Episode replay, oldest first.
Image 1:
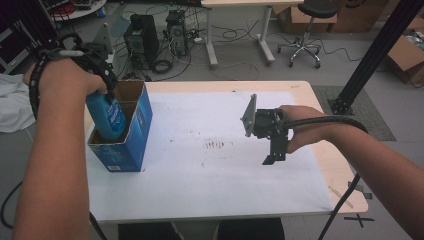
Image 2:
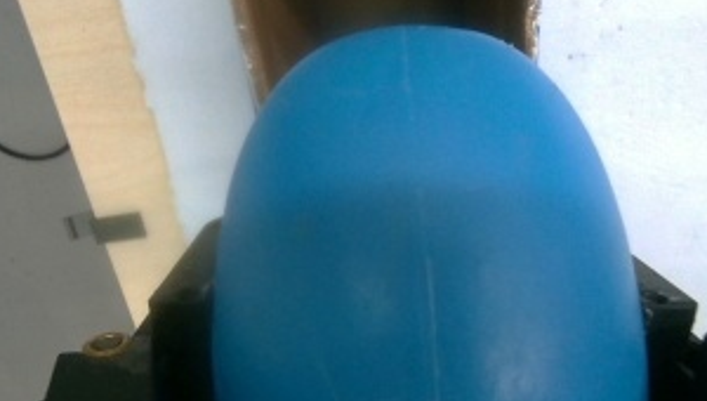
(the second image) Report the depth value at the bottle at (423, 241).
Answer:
6.6 cm
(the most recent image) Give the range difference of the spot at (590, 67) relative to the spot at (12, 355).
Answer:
-95.0 cm
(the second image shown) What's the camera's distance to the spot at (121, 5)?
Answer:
35.1 cm
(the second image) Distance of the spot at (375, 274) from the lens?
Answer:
6.5 cm
